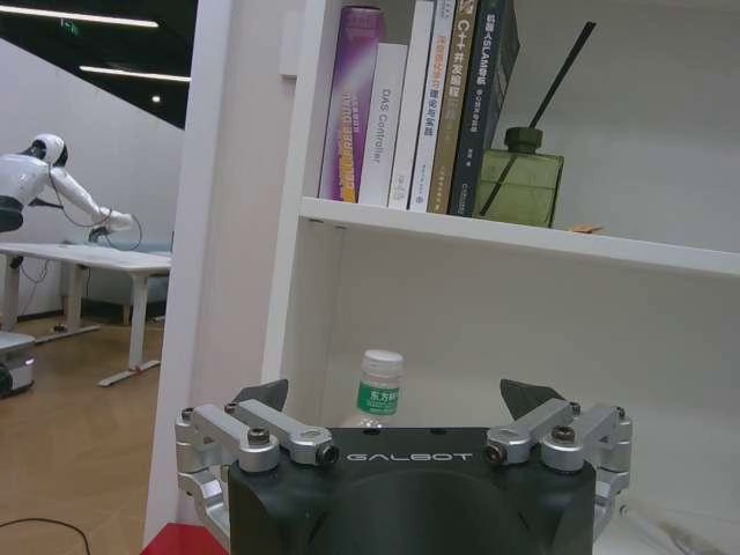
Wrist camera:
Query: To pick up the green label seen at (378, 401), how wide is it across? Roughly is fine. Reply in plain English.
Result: Around 3 centimetres, I'd say.
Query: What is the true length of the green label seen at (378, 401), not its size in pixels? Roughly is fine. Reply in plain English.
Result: Approximately 4 centimetres.
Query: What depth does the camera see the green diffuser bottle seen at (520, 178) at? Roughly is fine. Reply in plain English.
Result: The green diffuser bottle seen at (520, 178) sits about 50 centimetres away.
